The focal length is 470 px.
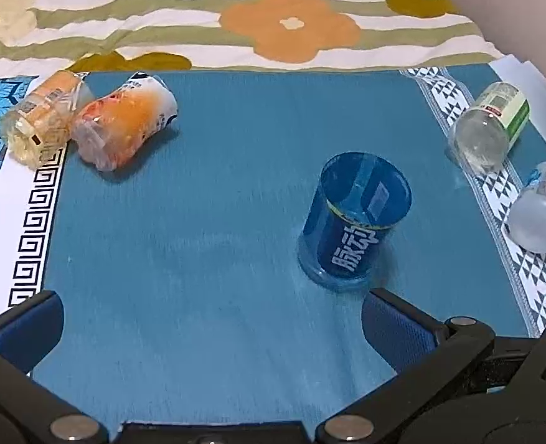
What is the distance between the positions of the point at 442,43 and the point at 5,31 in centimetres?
94.7

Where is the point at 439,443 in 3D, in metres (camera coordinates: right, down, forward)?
(0.025, 0.032, 0.059)

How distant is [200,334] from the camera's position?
32.1 centimetres

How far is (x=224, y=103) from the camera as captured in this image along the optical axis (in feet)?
1.53

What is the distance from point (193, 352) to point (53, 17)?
0.89 meters

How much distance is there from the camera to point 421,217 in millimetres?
408

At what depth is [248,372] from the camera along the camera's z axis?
0.31 m

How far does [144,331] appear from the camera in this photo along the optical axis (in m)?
0.32

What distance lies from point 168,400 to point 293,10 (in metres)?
0.87

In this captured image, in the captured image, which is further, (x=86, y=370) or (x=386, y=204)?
(x=386, y=204)

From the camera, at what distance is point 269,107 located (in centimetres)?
47.1

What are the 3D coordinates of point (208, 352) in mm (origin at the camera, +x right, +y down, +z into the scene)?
(-43, 91, 314)

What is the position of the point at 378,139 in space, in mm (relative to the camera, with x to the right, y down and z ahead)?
(109, -82, 462)

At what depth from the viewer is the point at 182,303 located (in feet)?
1.09

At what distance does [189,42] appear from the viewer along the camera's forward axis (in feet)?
2.74

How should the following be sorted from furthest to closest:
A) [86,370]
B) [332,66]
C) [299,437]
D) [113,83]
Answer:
[332,66] → [113,83] → [86,370] → [299,437]

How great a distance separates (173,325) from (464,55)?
0.80 m

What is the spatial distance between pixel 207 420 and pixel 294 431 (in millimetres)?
245

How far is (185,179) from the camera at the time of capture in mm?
401

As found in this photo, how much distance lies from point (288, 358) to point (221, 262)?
92 millimetres

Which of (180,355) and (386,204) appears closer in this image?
(180,355)

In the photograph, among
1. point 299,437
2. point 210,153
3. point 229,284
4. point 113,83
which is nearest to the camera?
point 299,437
